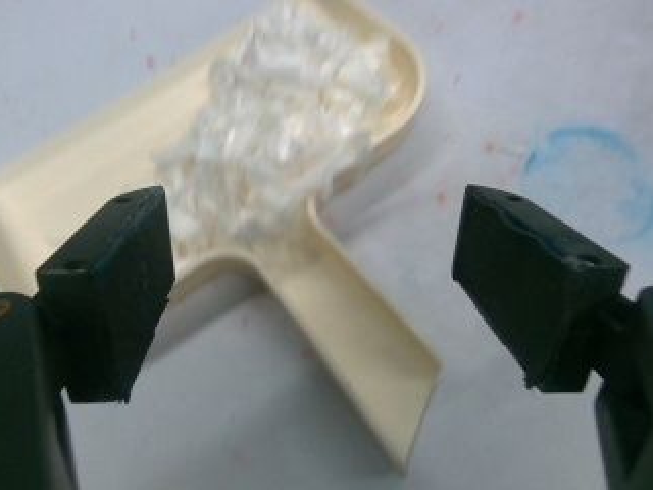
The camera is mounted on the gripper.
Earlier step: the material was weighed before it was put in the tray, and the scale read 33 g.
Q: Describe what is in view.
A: A cream scoop-like tray with a narrow open channel lies on a pale surface with small reddish specks. A pile of shiny, whitish shredded material sits in the tray. Two dark gripper fingers are visible at the left and right.
Q: is the cream dustpan at (354,329) closer than 60 millimetres to the camera
(yes/no)
A: No.
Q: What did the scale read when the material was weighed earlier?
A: 33 g
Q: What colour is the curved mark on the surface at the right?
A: Light blue
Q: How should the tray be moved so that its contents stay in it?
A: Keep it level and move slowly
